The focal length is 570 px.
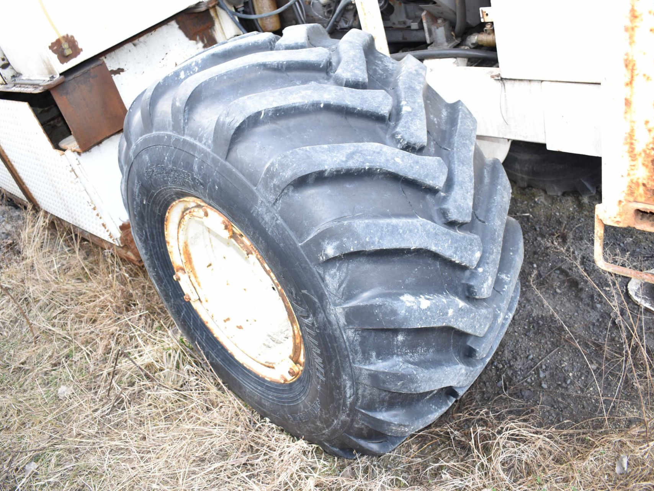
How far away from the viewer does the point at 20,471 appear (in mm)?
1890

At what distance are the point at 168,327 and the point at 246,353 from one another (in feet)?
1.92

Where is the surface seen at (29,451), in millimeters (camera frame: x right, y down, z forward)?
(-1001, 693, 1931)

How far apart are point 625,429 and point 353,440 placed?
0.84 metres

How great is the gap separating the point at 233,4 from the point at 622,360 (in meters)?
1.82

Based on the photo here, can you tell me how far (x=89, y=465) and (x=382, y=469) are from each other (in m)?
0.95

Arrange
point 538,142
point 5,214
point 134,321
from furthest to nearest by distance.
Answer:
point 5,214
point 134,321
point 538,142

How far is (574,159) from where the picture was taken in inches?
89.9

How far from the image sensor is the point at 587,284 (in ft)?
7.12

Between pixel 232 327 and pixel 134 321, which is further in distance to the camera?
pixel 134 321

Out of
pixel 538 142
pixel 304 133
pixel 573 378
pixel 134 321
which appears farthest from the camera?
pixel 134 321

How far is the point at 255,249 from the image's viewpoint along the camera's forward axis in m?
1.43

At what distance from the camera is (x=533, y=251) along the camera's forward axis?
2.35 m

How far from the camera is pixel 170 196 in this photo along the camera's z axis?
5.28 ft

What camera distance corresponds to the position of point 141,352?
2.25 meters

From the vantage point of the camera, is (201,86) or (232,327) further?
(232,327)

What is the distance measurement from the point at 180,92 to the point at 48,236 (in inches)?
74.1

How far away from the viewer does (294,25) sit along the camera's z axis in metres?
2.01

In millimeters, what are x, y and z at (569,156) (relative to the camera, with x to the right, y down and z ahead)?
(959, -349, 2273)

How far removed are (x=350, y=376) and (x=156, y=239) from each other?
0.86m

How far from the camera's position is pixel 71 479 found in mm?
1830

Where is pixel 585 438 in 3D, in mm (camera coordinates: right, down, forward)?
(757, 564, 1686)

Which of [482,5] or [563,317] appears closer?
[482,5]
